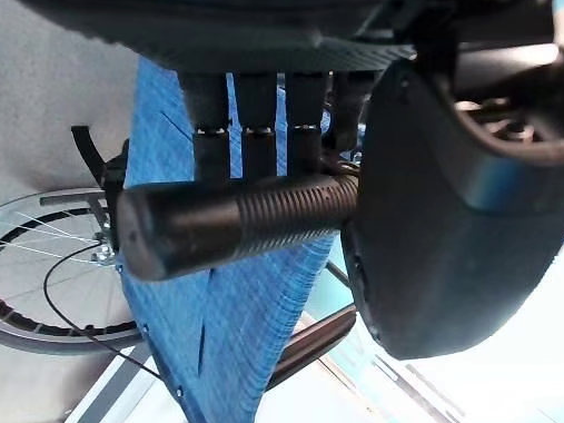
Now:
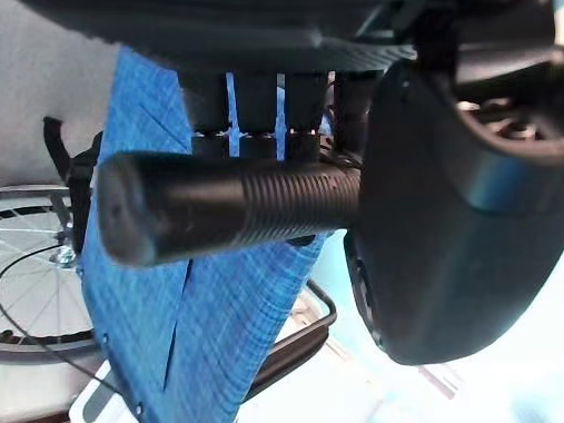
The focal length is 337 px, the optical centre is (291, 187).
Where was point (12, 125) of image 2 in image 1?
[47, 134]
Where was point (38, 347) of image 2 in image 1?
[86, 338]
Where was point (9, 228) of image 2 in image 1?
[52, 232]
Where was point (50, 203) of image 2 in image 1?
[88, 205]
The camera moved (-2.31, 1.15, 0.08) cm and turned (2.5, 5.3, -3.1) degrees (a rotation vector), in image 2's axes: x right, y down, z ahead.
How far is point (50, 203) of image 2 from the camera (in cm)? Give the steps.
In image 1: (88, 205)
Lens distortion: small
With the camera's turn undone = (88, 205) rotated by (-2.5, -5.3, 3.1) degrees = (41, 209)
Disparity in x = 41 - 50 = -9 px, too small to triangulate
Estimated depth ~ 79.2 cm
